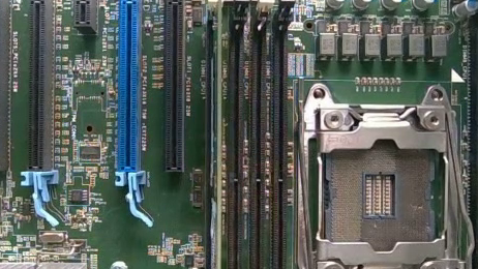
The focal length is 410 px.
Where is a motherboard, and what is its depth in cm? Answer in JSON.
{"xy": [153, 114], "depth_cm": 19.0}
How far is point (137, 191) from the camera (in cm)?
18.0
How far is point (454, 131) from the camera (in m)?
0.191
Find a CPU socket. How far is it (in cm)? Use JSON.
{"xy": [379, 178], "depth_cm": 18.9}
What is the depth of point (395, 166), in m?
0.189
